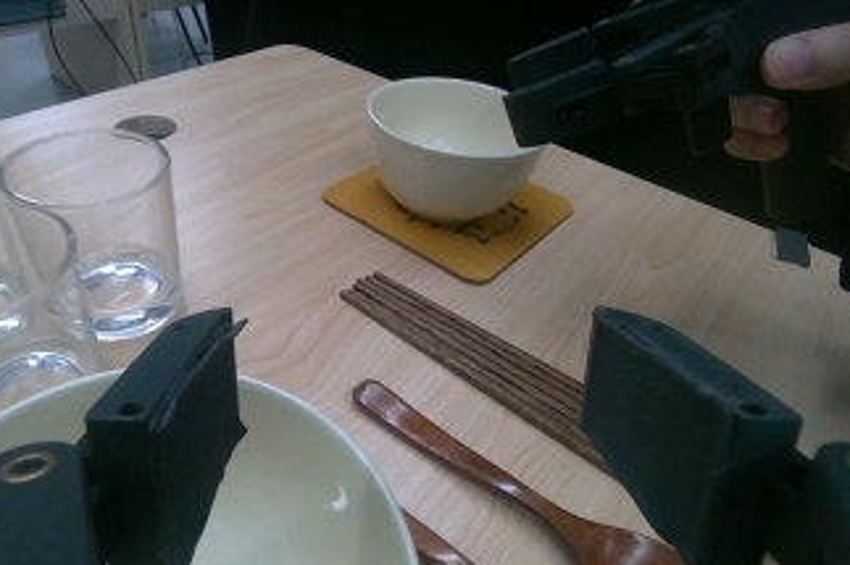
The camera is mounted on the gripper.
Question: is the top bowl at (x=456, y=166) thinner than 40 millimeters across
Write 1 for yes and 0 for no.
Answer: 0

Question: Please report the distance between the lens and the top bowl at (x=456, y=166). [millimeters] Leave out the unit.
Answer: 332

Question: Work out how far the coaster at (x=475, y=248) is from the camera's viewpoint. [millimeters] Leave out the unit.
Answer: 373

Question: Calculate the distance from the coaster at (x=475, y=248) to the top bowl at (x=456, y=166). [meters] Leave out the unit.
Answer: 0.062

